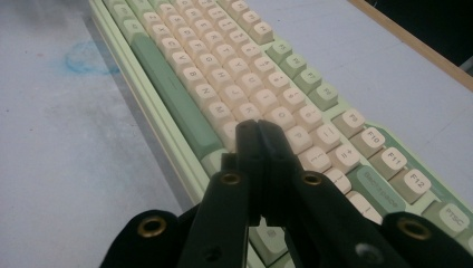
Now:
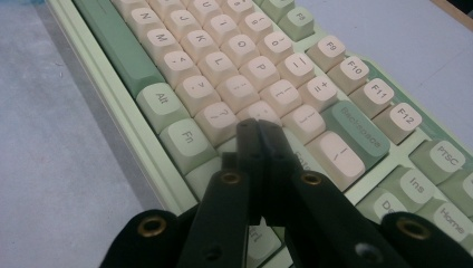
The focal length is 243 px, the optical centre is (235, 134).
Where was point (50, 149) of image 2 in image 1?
[131, 198]
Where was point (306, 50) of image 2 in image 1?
[332, 119]
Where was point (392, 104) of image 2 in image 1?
[405, 168]
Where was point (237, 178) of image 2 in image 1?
on the gripper
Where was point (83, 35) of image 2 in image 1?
[157, 105]
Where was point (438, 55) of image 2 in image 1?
[442, 114]
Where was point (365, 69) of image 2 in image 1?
[382, 139]
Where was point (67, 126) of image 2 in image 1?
[142, 179]
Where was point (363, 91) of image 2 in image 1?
[380, 157]
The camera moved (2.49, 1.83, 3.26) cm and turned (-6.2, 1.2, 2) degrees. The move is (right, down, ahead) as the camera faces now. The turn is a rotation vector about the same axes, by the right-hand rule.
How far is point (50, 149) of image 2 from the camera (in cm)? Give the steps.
Match in image 1: (131, 198)
Lens distortion: small
Corrected for the turn = (131, 198) rotated by (6.2, -1.2, -2) degrees = (129, 175)
Parallax in x = 129 - 50 = 79 px
Pixels from centre = 129 - 235 = -106 px
Depth = (focal length · move right - pixels from centre · move ahead) / parallax = (243 · 2.49 - (-106) · 3.26) / 79 = (605.07 - (-345.56)) / 79 = 950.63 / 79 = 12.0 cm
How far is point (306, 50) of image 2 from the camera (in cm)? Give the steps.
Match in image 1: (332, 119)
Lens distortion: small
Corrected for the turn = (332, 119) rotated by (6.2, -1.2, -2) degrees = (326, 89)
Parallax in y = 89 - 50 = 39 px
Pixels from centre = 89 - 134 = -45 px
Depth = (focal length · move down - pixels from centre · move ahead) / parallax = (243 · 1.83 - (-45) · 3.26) / 39 = (444.69 - (-146.7)) / 39 = 591.39 / 39 = 15.2 cm
